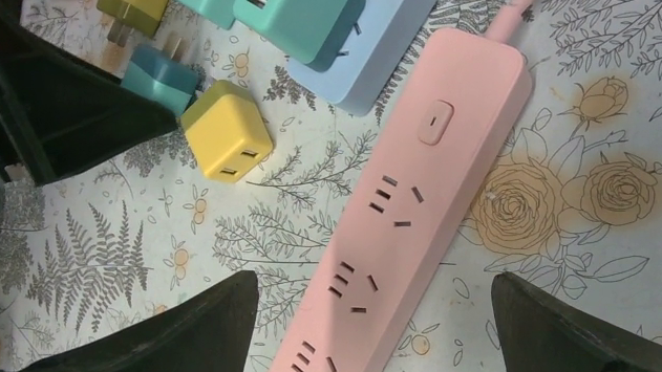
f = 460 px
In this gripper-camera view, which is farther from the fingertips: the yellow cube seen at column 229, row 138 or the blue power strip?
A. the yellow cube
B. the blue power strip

A. the yellow cube

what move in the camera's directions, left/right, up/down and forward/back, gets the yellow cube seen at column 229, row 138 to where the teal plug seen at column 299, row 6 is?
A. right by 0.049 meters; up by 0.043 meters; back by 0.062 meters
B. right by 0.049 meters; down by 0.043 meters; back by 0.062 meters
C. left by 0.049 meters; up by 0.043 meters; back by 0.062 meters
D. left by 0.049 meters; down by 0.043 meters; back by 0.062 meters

A. right by 0.049 meters; up by 0.043 meters; back by 0.062 meters

